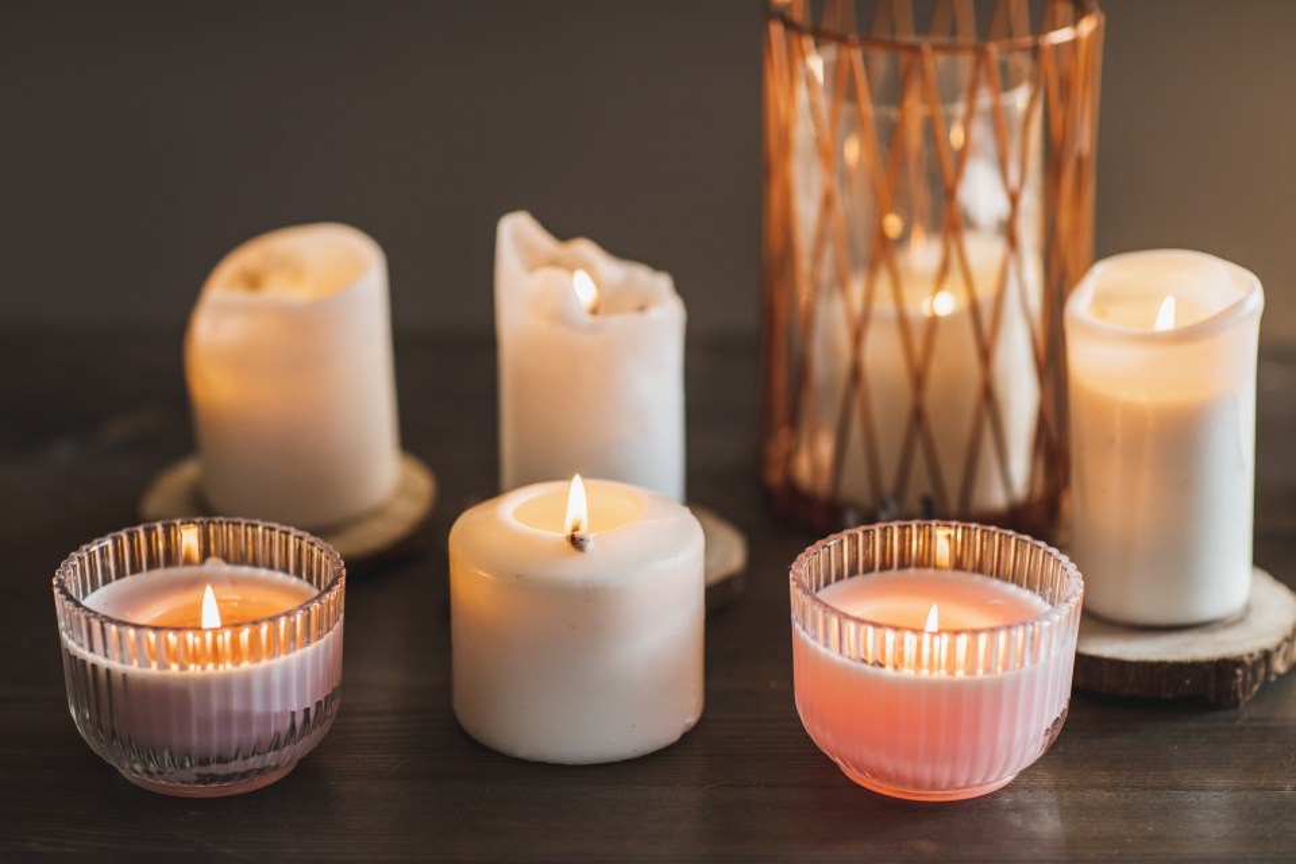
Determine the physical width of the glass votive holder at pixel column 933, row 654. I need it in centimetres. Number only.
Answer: 8.4
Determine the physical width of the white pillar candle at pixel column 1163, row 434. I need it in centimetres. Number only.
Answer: 6.0
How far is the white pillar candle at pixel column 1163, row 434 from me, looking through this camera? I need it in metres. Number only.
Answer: 0.892
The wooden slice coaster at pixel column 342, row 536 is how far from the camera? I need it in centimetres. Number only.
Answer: 99.5
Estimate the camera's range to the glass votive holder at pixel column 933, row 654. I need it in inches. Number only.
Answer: 32.1
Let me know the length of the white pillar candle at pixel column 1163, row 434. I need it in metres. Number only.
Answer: 0.122
